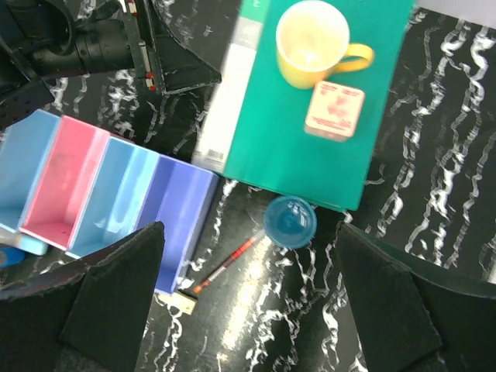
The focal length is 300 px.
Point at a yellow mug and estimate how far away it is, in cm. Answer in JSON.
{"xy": [312, 32], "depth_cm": 37.9}
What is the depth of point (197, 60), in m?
0.367
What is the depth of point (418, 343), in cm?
7.6
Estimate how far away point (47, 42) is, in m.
0.308
